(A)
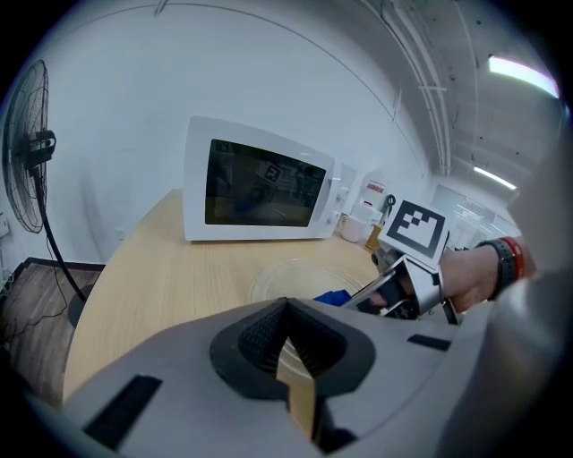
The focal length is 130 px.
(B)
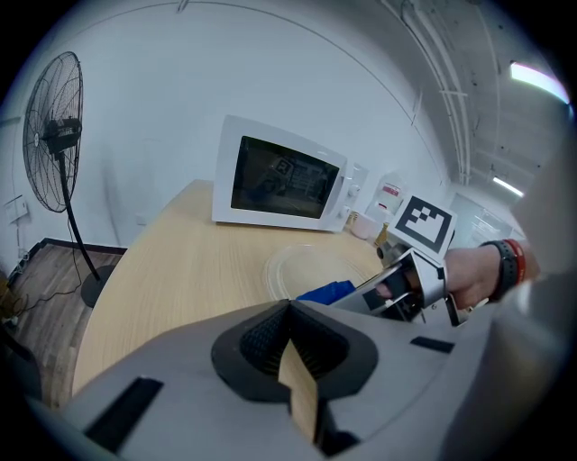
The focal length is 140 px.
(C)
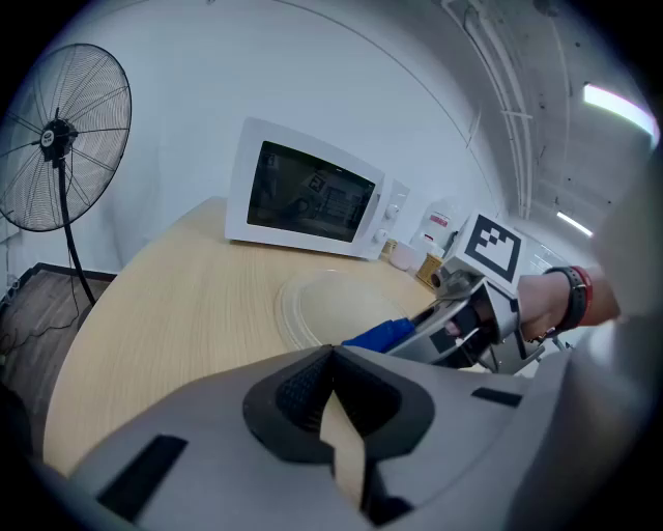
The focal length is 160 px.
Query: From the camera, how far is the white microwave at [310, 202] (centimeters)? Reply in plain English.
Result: The estimated depth of the white microwave at [310, 202] from the camera is 33.4 cm.
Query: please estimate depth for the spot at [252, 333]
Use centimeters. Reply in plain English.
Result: The spot at [252, 333] lies at roughly 16.1 cm from the camera.
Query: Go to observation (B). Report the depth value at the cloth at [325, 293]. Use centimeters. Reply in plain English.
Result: The cloth at [325, 293] lies at roughly 15.7 cm from the camera.
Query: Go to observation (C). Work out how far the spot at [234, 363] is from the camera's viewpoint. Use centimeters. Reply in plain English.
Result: The spot at [234, 363] lies at roughly 12.4 cm from the camera.
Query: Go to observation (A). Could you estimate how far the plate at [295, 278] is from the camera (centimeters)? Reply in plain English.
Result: The camera is separated from the plate at [295, 278] by 26.6 cm.
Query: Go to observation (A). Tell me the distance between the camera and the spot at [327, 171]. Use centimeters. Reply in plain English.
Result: The camera depth at the spot at [327, 171] is 32.9 cm.
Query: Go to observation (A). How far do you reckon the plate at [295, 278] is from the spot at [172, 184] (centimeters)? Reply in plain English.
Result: The spot at [172, 184] lies at a distance from the plate at [295, 278] of about 94.7 cm.
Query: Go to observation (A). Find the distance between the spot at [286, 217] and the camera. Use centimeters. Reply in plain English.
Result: Looking through the camera, the spot at [286, 217] is about 35.0 cm away.
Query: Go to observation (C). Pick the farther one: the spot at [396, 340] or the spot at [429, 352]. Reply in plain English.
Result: When the spot at [396, 340] and the spot at [429, 352] are compared by camera distance, the farther is the spot at [396, 340].
